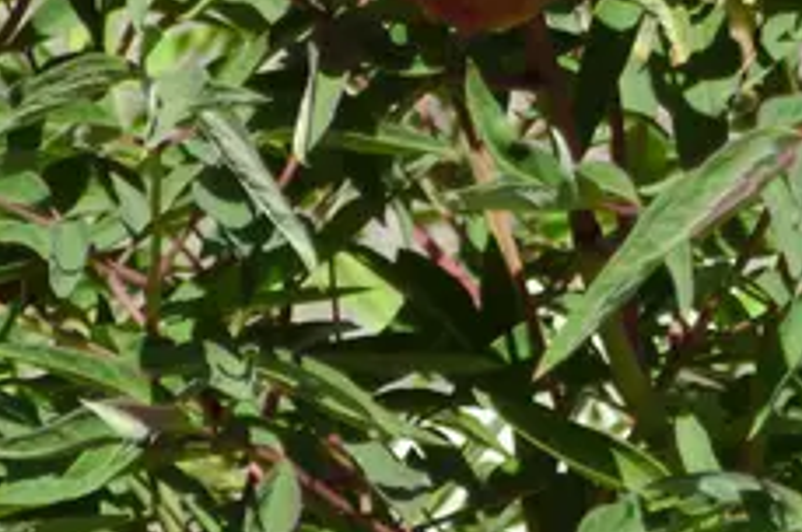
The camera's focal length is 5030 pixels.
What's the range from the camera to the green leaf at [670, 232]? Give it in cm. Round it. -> Roughly 117 centimeters.
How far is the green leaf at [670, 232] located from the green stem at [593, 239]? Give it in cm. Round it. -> Close to 14 centimeters.
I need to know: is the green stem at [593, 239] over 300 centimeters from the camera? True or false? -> false
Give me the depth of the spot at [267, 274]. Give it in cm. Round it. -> I'd estimate 133 centimeters.
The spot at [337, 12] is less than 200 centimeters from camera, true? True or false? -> true
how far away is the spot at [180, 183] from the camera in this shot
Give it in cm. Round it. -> Estimated at 130 centimeters.
